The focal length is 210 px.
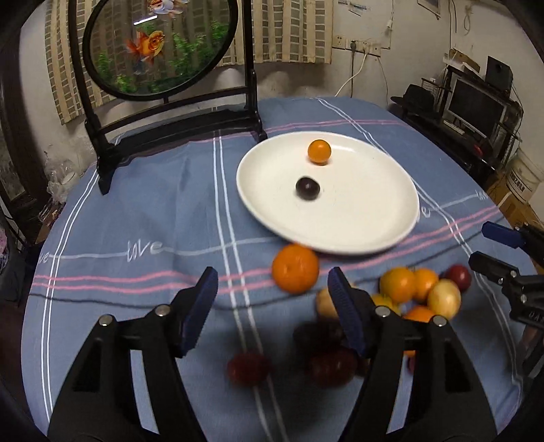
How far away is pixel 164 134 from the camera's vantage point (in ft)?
1.203

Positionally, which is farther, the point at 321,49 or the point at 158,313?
the point at 321,49

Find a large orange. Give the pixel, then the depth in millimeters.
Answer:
(295, 269), 177 millimeters

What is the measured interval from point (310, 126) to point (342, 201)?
0.745 feet

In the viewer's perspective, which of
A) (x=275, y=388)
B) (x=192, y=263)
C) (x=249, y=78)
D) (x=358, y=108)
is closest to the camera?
(x=275, y=388)

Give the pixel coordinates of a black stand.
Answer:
(160, 48)

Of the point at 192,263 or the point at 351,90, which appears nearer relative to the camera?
the point at 192,263

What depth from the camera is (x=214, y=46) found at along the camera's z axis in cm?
27.6

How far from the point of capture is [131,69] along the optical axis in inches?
9.70

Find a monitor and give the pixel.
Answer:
(476, 105)

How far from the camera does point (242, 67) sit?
2.686 feet

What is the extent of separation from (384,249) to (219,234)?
0.194 metres

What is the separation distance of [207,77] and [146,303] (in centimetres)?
100.7

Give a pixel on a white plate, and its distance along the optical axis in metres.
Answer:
(357, 211), 0.259 metres

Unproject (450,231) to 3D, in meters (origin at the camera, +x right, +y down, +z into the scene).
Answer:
(0.261, 0.023, 0.221)

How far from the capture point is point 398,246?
8.54 inches

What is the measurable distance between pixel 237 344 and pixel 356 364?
10.1cm

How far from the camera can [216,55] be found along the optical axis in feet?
0.948

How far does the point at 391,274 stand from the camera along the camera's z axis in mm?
166

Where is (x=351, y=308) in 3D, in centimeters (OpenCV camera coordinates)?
(3.3, 3.8, 7.6)

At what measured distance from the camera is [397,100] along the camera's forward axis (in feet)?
3.083

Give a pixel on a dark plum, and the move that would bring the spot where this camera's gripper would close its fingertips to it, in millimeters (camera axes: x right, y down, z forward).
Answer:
[307, 189], offset (45, -68, 126)
